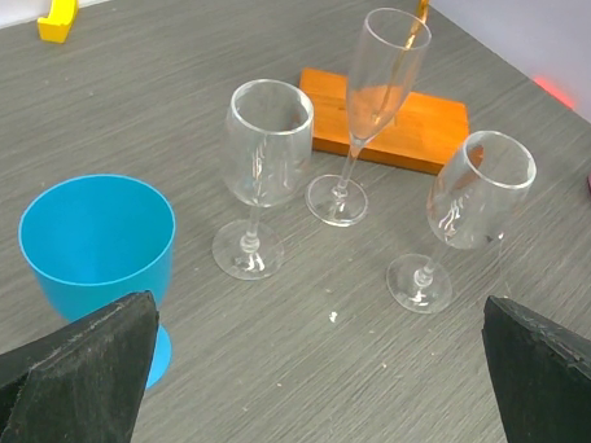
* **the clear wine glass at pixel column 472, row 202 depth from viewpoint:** 419 mm
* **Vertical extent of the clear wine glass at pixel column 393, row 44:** 210 mm
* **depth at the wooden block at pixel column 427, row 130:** 665 mm
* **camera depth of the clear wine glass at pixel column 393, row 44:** 457 mm
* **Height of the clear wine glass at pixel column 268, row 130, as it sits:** 181 mm
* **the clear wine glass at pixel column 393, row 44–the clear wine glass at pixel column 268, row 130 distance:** 128 mm
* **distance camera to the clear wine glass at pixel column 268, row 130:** 425 mm
